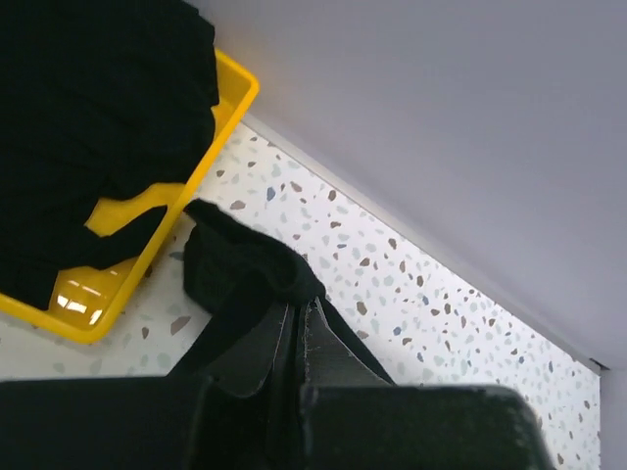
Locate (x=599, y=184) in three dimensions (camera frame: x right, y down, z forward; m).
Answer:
(0.337, -0.065, 0.455)

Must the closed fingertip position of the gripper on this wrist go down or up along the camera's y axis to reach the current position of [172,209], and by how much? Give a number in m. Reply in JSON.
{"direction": "up", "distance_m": 0.055}

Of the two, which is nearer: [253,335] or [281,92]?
[253,335]

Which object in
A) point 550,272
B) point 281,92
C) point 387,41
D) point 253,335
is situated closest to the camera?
point 253,335

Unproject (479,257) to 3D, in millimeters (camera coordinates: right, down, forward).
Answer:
(277, 33, 660)

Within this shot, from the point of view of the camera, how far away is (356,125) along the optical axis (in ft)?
1.697

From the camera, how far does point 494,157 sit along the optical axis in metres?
0.478

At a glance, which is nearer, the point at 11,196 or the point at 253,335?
the point at 253,335

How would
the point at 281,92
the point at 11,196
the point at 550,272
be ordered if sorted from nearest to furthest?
1. the point at 11,196
2. the point at 281,92
3. the point at 550,272

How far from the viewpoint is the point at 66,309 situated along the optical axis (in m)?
0.378

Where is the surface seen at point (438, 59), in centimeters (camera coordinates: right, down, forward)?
(12.5, -18.9, 40.1)

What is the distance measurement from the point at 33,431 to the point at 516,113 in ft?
1.581

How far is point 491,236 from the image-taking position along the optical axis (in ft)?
1.985

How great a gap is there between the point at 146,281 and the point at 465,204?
446mm

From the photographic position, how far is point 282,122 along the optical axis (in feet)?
1.837

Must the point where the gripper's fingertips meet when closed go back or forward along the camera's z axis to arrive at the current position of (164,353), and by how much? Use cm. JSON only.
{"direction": "forward", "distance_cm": 26.5}

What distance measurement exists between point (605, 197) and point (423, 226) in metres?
0.254

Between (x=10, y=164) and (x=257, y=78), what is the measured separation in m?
0.299

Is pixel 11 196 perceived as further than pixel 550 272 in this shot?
No

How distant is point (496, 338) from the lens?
26.83 inches

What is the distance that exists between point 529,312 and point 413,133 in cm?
47.0

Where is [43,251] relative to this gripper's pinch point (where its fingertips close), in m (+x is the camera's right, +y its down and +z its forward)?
(-0.247, -0.012, 0.200)

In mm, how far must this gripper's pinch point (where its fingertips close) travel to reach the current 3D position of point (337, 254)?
417

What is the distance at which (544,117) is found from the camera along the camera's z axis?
41.1 cm

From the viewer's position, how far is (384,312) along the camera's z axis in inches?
22.64

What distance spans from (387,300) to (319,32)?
0.377 metres

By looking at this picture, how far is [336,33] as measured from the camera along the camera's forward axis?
16.46 inches
